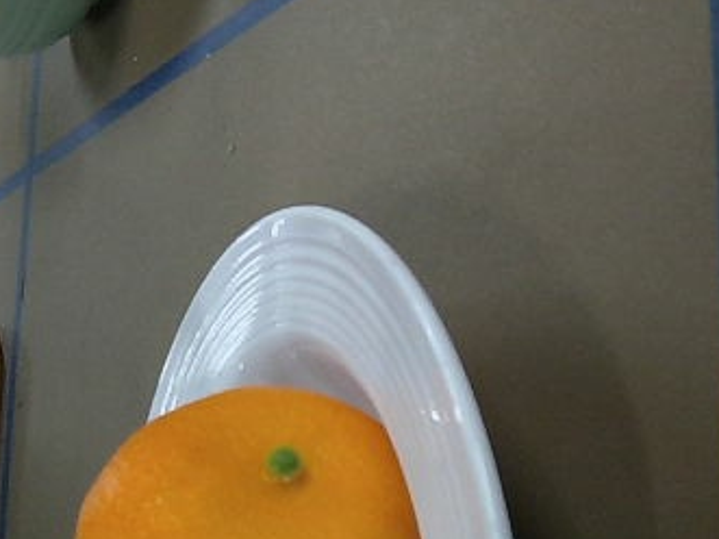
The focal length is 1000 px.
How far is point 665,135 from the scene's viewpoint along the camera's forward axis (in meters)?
0.21

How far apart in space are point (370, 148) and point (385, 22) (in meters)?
0.04

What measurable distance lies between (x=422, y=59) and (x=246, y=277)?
0.263 feet

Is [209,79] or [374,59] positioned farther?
[209,79]

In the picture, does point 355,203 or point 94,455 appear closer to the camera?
point 355,203

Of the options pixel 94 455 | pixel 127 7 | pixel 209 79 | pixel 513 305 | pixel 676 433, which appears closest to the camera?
pixel 676 433

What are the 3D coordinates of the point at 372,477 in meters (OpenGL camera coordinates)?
(0.002, -0.037, -0.178)

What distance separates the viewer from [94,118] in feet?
1.51

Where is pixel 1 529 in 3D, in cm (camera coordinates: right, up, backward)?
(-17.7, -12.8, -48.4)

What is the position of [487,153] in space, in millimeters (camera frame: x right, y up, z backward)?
(31, 28, -247)

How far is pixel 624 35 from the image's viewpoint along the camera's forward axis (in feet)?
0.72

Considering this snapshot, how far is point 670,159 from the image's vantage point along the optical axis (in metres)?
0.20

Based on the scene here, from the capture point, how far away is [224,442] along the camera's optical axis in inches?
7.18

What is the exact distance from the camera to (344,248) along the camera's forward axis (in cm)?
19.5

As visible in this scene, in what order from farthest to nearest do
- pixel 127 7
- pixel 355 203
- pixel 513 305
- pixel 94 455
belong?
1. pixel 127 7
2. pixel 94 455
3. pixel 355 203
4. pixel 513 305

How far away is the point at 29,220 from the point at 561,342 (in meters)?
0.37

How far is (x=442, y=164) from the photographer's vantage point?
0.26 m

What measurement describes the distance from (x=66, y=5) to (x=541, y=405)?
1.023ft

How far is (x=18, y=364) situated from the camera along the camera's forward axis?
496 mm

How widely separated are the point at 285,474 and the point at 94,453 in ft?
0.84

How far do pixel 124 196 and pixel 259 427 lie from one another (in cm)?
25.3

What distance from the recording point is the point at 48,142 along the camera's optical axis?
50.5 cm

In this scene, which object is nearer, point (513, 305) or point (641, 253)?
point (641, 253)
